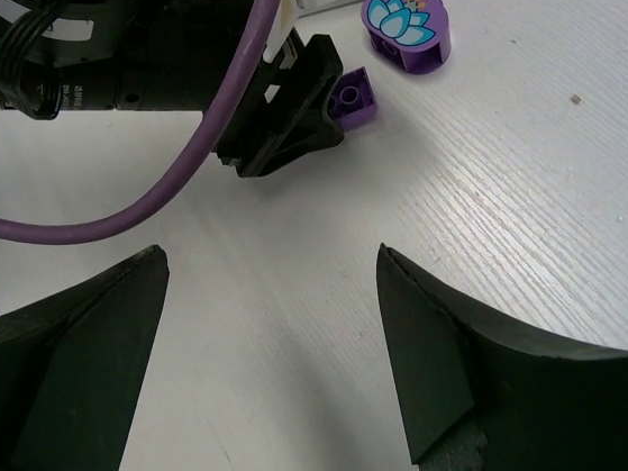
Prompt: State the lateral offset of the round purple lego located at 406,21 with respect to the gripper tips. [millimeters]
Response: 81 millimeters right.

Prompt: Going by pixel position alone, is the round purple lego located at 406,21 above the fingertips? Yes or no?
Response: Yes.

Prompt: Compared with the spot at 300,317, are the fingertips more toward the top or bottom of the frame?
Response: Top.

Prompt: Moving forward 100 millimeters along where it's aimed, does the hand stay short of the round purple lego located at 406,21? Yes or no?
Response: Yes.

